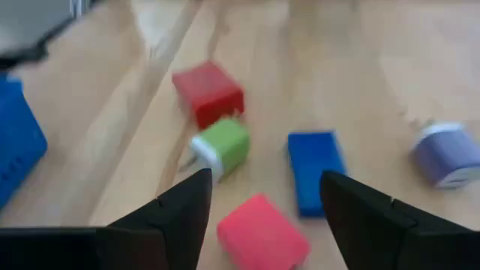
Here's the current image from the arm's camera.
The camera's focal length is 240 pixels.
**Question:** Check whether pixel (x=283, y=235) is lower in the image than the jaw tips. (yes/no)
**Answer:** yes

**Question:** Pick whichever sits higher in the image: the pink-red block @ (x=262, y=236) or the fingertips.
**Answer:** the fingertips

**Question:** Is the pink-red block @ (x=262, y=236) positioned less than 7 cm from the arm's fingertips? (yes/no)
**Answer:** yes

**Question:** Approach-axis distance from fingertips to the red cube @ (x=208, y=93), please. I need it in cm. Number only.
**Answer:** 10.5

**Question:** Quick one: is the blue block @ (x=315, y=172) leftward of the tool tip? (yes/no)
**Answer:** no

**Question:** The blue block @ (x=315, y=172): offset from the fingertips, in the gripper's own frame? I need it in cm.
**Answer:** right by 3.9 / down by 2.3 / forward by 4.7

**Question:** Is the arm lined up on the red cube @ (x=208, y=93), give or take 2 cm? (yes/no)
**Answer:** no

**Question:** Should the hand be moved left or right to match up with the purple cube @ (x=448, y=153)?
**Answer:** right

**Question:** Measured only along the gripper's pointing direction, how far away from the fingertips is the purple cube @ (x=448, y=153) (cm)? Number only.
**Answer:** 4.4

